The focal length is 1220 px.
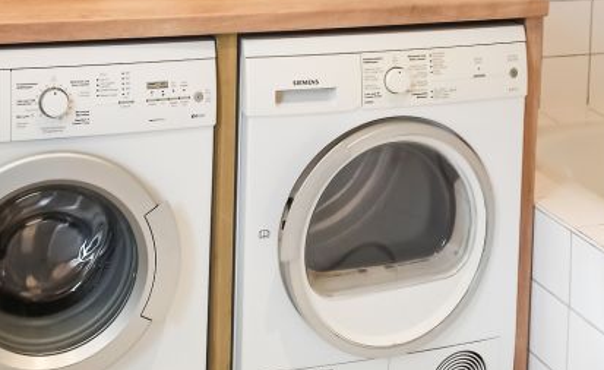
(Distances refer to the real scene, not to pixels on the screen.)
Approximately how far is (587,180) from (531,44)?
70cm

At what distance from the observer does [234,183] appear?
2.27 metres

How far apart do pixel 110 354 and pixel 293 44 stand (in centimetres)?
65

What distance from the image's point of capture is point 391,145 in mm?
2387

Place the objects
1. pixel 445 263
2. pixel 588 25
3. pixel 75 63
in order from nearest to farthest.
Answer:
1. pixel 75 63
2. pixel 445 263
3. pixel 588 25

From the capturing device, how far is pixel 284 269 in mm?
2289

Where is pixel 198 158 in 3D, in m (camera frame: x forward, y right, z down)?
(2.22, -0.19, -0.05)

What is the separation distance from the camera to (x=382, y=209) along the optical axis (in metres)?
2.44

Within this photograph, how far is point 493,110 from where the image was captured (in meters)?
2.40

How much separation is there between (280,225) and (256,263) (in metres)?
0.08

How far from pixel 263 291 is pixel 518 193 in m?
0.57

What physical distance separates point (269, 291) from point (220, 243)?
0.44 feet

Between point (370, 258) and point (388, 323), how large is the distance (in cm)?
14

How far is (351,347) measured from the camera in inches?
93.5

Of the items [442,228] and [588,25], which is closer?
[442,228]

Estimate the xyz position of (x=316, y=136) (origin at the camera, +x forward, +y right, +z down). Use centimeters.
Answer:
(227, 3, -9)

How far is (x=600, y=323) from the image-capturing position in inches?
91.9

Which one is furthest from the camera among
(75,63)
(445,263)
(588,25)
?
(588,25)

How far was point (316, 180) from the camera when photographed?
2255 millimetres

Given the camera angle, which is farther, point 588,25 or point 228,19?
point 588,25

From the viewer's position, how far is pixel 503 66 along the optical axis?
7.82 feet

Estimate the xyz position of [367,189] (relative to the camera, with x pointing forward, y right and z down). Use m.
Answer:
(2.41, 0.13, 0.01)

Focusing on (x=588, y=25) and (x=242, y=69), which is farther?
(x=588, y=25)
